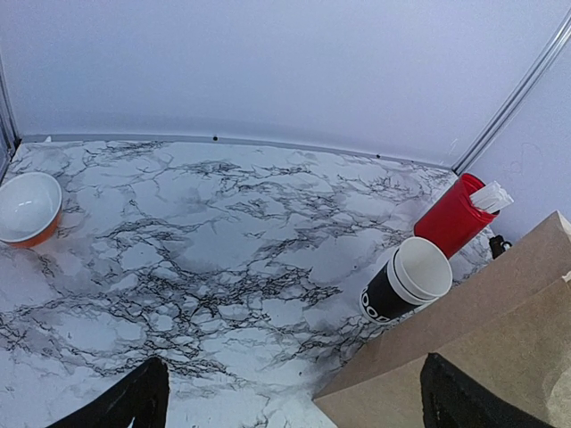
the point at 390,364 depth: 9.2 inches
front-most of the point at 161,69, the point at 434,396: The point at 434,396
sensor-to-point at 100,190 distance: 15.9 inches
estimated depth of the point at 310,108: 23.2 inches
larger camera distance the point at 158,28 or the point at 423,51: The point at 423,51
